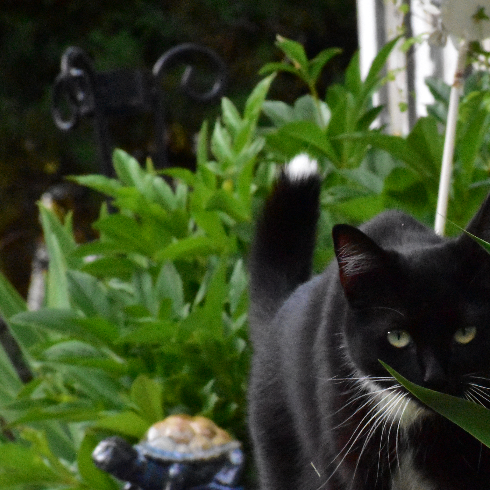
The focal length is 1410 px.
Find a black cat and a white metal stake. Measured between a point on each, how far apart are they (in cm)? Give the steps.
Black cat: at (360, 409), depth ≈ 119.6 cm
White metal stake: at (449, 139), depth ≈ 126.8 cm
Gap across the image ≈ 25.1 cm
Depth gap = 126.8 - 119.6 = 7.2 cm
Straight-line distance = sqrt(gap across the image^2 + depth gap^2) = sqrt(25.1^2 + 7.2^2) = 26.1 cm
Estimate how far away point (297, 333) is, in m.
1.295
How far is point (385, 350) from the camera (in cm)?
120.7
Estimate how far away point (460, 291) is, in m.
1.207
